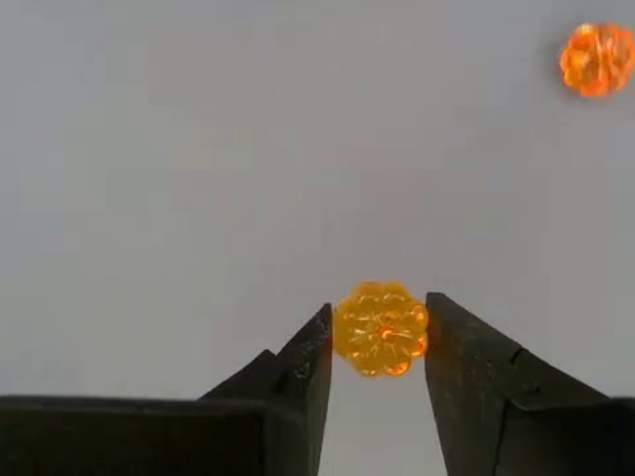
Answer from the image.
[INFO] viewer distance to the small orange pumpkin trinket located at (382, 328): 97 millimeters.
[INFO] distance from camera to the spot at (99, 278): 173 millimeters.
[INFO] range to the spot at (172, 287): 172 millimeters.
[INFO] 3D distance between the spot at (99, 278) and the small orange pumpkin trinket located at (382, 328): 128 millimeters.
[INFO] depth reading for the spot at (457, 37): 157 millimeters.
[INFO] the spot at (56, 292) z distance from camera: 175 millimeters.
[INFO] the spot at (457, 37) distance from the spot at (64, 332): 194 millimeters.
